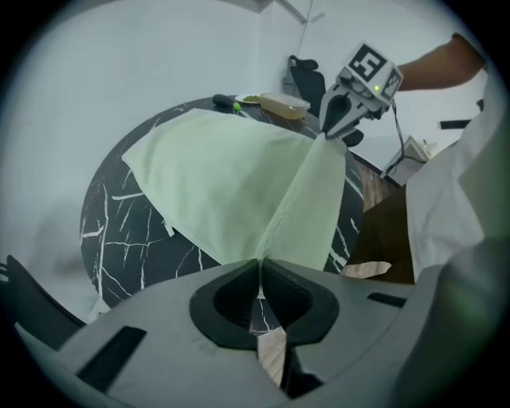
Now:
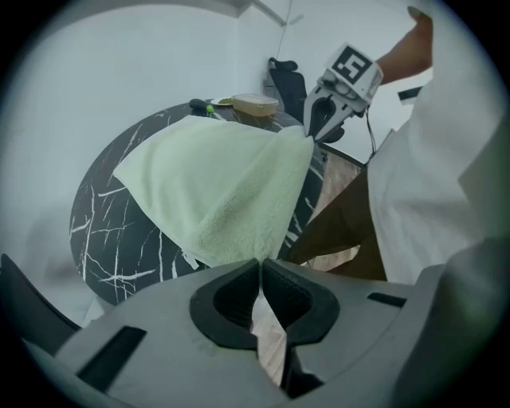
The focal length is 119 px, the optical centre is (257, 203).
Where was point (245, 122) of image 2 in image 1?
[277, 124]
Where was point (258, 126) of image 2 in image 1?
[291, 129]
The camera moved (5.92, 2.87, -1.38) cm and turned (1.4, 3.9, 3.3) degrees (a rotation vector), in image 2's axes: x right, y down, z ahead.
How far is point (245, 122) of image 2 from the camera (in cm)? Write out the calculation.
In image 1: (277, 124)
Lens distortion: too large to triangulate
Estimated depth ≈ 32.2 cm
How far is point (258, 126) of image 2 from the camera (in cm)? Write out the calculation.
In image 1: (291, 129)
Lens distortion: too large to triangulate
Estimated depth ≈ 31.0 cm
